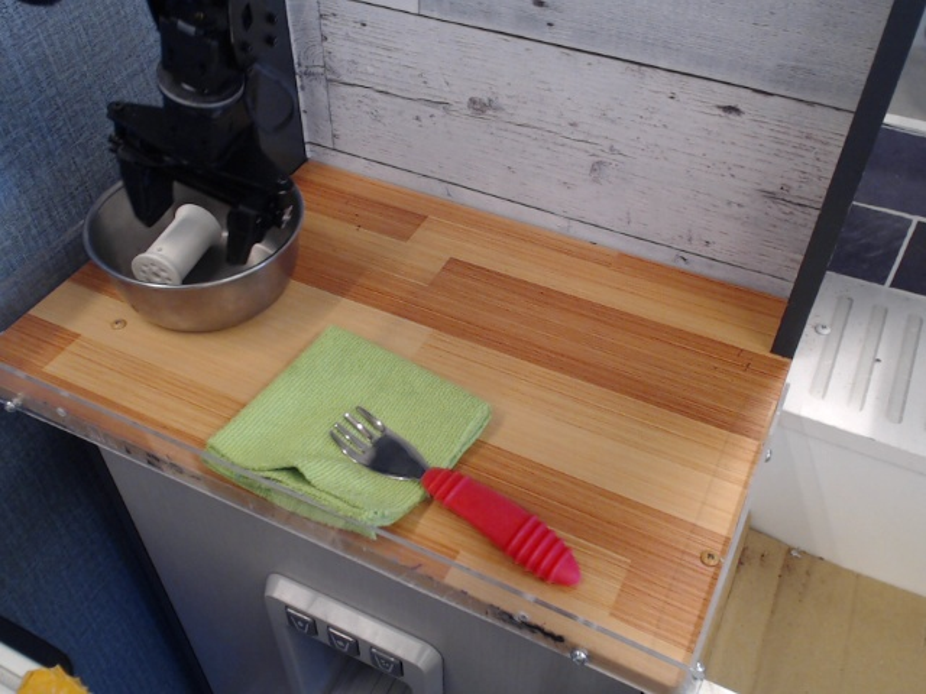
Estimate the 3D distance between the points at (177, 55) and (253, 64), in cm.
3.4
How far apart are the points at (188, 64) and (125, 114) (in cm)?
7.3
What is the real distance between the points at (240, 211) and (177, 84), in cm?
7.2
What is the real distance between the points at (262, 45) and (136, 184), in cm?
11.2
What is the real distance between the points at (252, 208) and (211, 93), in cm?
6.8
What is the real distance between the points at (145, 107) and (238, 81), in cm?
6.9
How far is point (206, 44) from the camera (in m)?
0.384
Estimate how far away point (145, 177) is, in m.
0.466
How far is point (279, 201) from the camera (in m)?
0.457
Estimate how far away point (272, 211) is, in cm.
46.2
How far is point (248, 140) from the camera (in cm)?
46.1
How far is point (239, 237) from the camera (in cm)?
47.1
